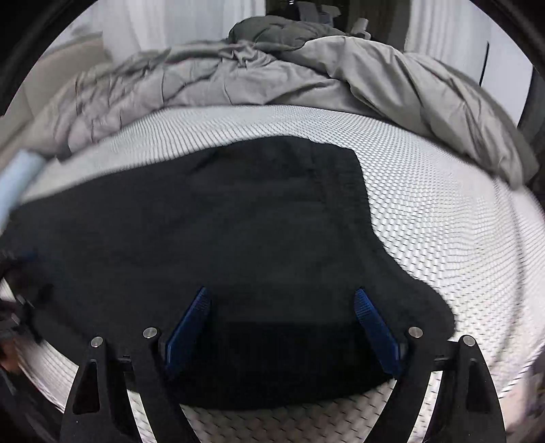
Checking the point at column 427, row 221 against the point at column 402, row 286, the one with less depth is the point at column 402, row 286.
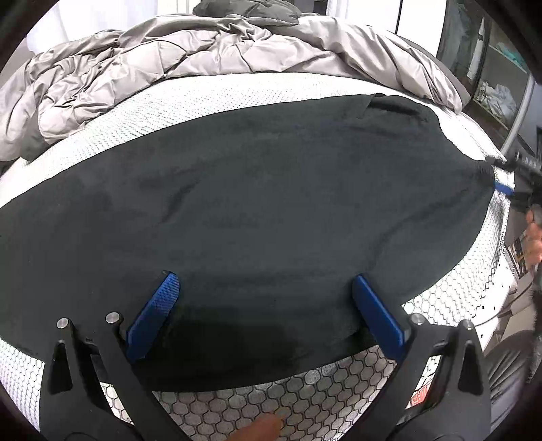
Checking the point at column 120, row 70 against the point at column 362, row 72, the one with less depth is the point at column 120, row 70.
